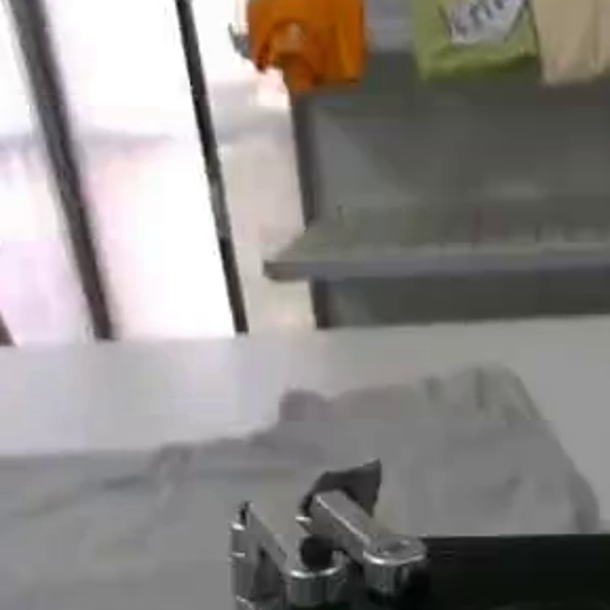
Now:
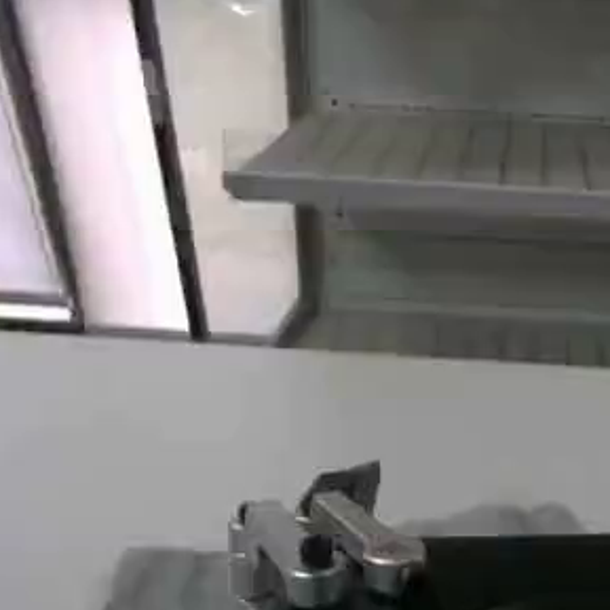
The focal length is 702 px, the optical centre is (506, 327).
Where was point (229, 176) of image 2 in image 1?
[267, 263]
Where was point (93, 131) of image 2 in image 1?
[136, 255]
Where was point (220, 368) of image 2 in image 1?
[309, 339]
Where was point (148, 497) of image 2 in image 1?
[289, 385]
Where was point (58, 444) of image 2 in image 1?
[231, 373]
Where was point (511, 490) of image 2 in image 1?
[481, 367]
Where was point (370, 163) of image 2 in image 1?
[373, 245]
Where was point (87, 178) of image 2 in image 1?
[131, 294]
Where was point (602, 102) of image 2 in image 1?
[549, 185]
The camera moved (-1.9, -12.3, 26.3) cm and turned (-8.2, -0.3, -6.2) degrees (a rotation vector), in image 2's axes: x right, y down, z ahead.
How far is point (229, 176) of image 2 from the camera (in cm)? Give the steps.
Match in image 1: (267, 263)
Lens distortion: small
With the camera's turn undone = (267, 263) rotated by (8.2, 0.3, 6.2) degrees = (279, 134)
Shift in x = 279 - 229 = 50 px
Pixels from centre = 279 - 506 = -227 px
Depth = (focal length · move right - pixels from centre · move ahead) / shift = (702 · (-1.9) - (-227) · 26.3) / 50 = (-1333.8 - (-5970.1)) / 50 = 4636.3 / 50 = 92.7 cm
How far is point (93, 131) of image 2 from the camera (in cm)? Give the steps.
Match in image 1: (136, 255)
Lens distortion: small
With the camera's turn undone = (136, 255) rotated by (8.2, 0.3, 6.2) degrees = (146, 111)
Shift in x = 146 - 93 = 53 px
Pixels from centre = 146 - 506 = -360 px
Depth = (focal length · move right - pixels from centre · move ahead) / shift = (702 · (-1.9) - (-360) · 26.3) / 53 = (-1333.8 - (-9468)) / 53 = 8134.2 / 53 = 153.5 cm
